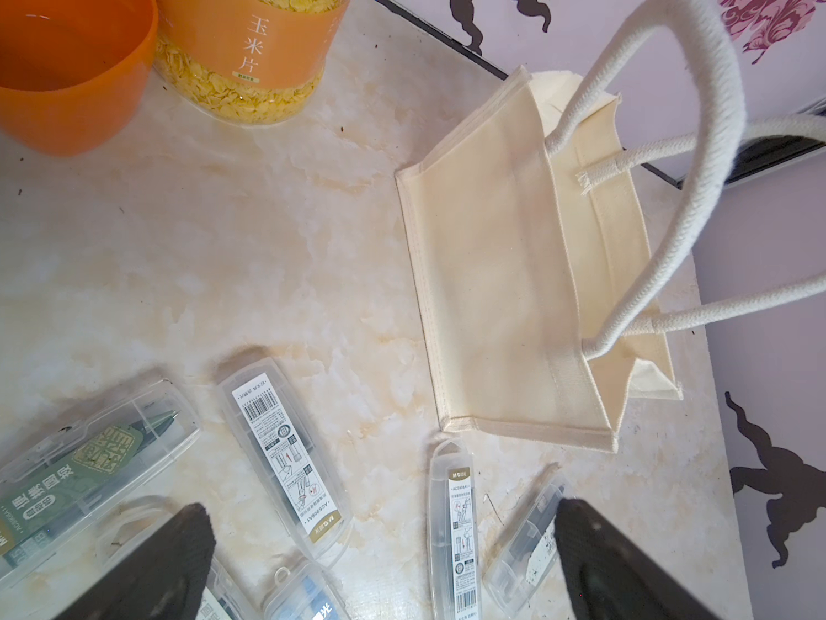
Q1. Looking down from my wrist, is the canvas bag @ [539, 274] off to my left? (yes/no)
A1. No

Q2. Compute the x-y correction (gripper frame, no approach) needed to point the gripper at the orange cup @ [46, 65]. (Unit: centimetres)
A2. It's 21.4 cm left and 11.6 cm up.

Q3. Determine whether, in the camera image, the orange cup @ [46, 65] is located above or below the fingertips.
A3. In the camera image, the orange cup @ [46, 65] is above the fingertips.

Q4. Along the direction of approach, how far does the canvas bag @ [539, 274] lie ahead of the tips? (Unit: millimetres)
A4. Estimated 165 mm.

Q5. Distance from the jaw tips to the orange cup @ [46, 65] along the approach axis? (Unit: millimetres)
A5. Around 218 mm forward.

